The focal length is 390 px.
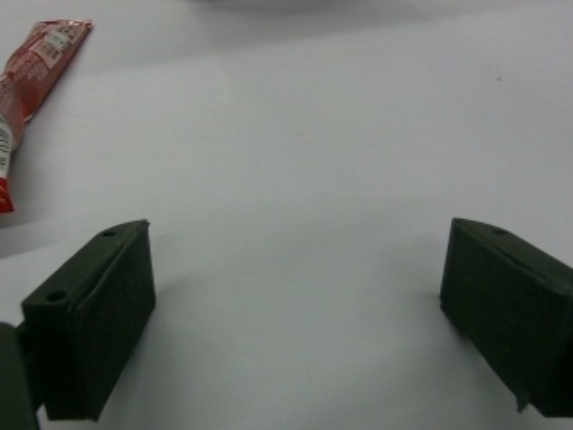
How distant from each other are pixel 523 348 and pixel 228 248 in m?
0.08

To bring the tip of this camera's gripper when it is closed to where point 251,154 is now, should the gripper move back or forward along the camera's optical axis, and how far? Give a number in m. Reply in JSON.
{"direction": "forward", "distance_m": 0.028}

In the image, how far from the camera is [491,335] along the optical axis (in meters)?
0.08

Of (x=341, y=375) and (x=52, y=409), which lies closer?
(x=52, y=409)

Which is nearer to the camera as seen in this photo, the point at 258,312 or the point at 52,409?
the point at 52,409

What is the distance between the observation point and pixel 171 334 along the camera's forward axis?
0.324 ft

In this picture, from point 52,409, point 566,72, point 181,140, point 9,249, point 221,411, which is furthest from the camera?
point 566,72

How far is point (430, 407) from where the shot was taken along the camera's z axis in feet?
0.30

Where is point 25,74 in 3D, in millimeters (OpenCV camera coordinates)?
(-99, -54, 142)

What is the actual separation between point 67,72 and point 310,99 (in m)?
0.11

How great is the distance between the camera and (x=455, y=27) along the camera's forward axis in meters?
0.21

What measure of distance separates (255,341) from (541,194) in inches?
4.34

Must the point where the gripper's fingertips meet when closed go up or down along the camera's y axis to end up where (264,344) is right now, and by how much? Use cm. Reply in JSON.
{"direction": "down", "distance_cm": 2.5}

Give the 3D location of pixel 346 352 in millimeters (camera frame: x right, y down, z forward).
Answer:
(15, 35, 99)

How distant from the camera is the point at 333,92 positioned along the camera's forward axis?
17.0 cm

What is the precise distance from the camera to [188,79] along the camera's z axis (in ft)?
0.56

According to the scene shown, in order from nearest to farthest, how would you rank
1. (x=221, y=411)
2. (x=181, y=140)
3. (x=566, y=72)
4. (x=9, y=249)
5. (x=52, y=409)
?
(x=52, y=409) → (x=221, y=411) → (x=9, y=249) → (x=181, y=140) → (x=566, y=72)

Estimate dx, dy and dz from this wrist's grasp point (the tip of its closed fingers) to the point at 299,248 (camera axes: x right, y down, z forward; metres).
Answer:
(0.000, 0.002, 0.004)

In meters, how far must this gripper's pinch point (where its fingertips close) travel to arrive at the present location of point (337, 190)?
0.03

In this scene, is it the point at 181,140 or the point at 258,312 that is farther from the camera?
the point at 181,140

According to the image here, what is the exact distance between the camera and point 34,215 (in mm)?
120

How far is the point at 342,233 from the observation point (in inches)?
4.79

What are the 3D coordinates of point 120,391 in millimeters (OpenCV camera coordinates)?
(-39, 42, 90)

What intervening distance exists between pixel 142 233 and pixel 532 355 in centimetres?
8.0

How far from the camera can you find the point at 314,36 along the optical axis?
0.664ft

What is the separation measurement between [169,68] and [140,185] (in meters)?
0.07
